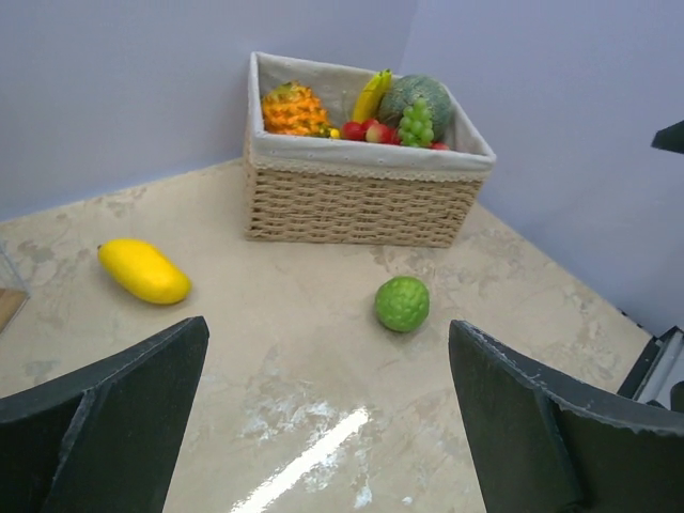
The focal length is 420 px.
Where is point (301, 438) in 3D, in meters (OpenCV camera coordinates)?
(-0.051, 0.195, 0.452)

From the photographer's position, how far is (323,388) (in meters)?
0.497

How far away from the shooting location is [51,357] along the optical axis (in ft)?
1.474

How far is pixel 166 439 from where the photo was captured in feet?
0.376

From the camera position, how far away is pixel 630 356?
0.648 metres

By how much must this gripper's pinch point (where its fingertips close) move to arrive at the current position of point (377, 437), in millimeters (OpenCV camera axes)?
(41, 178, 324)

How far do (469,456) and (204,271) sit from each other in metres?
0.411

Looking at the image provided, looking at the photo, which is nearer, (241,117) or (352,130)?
(352,130)

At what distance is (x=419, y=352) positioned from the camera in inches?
22.21

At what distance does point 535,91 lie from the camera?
2.421 feet

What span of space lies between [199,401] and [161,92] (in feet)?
1.464

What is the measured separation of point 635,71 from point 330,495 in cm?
72.4

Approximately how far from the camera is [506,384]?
0.095m

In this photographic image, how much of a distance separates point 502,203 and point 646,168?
0.257 metres

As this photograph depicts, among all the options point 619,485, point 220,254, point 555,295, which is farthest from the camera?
point 555,295

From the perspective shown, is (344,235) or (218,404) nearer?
(218,404)

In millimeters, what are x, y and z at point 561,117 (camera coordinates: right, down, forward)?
(372, -250, 721)

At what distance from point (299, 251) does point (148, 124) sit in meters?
0.299

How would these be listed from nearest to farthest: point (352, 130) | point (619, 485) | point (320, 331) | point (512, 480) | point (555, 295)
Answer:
point (619, 485) → point (512, 480) → point (320, 331) → point (352, 130) → point (555, 295)

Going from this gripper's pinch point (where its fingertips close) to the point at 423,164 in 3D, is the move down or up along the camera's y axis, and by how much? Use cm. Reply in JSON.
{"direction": "up", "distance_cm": 15.8}

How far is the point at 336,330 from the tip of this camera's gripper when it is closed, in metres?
0.415

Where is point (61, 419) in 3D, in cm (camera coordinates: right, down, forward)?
(-5.1, 2.8, 7.3)

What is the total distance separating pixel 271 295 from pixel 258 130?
0.710ft

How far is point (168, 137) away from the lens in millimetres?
661

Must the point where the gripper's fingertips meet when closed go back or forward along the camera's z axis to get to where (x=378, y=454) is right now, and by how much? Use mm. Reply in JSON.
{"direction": "forward", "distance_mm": 310}

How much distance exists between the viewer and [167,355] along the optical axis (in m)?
0.115

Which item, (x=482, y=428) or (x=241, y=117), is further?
(x=241, y=117)
